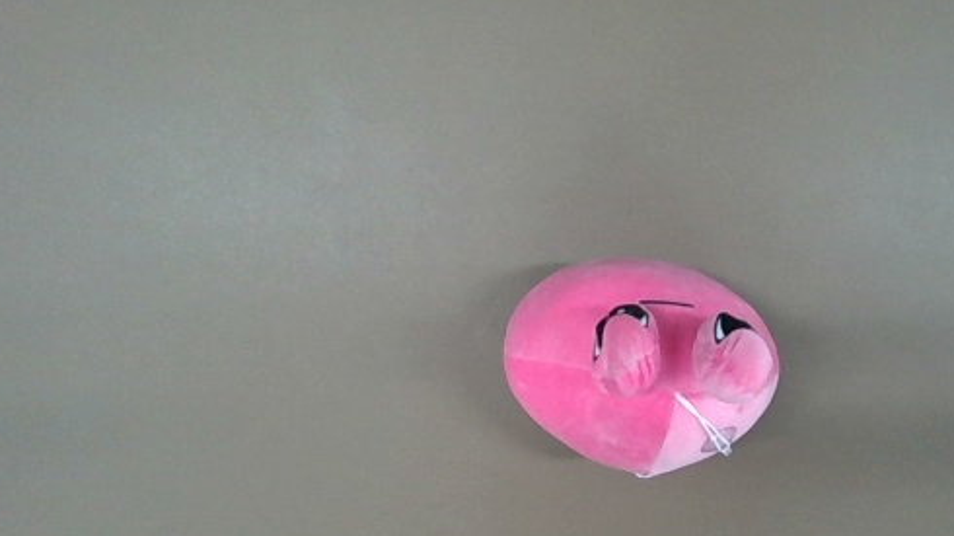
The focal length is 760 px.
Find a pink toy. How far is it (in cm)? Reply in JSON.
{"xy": [641, 361], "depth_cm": 44.4}
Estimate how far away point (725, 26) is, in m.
0.58
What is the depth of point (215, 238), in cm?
58.7
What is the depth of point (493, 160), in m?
0.59
